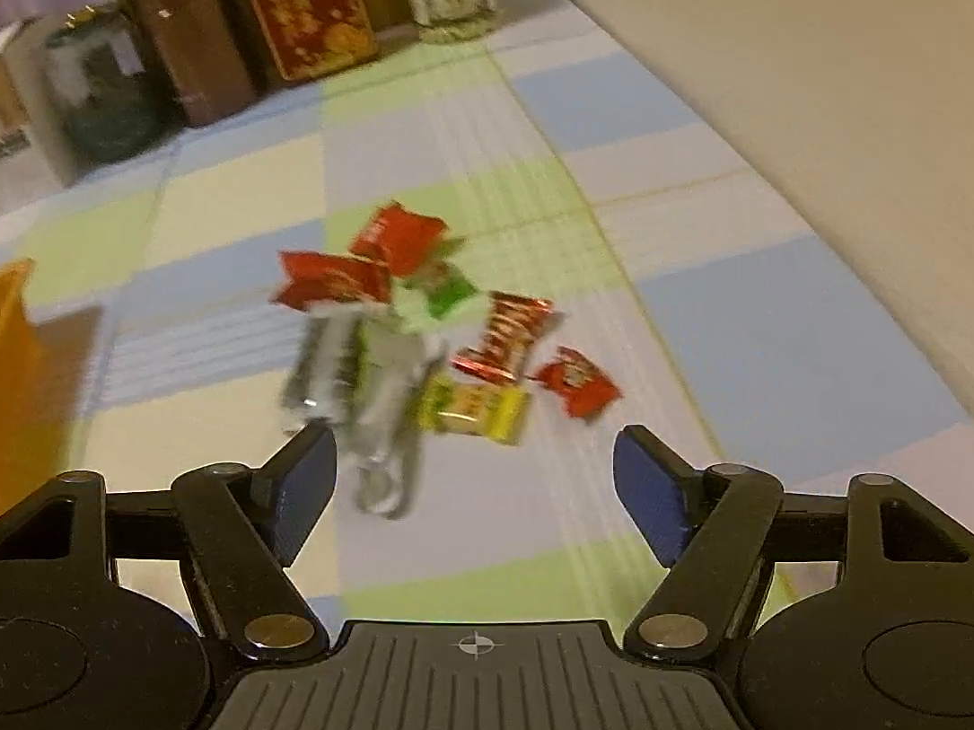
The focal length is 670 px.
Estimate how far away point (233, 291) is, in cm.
44.9
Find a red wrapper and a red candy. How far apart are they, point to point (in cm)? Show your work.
Red wrapper: at (583, 386), depth ≈ 31.3 cm
Red candy: at (399, 236), depth ≈ 41.4 cm
Difference across the image ≈ 12.5 cm
Depth difference = 41.4 − 31.3 = 10.1 cm
Total distance = √(difference across the image² + depth difference²) = √(12.5² + 10.1²) = 16.1 cm
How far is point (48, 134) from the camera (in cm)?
63.0
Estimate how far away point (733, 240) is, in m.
0.378
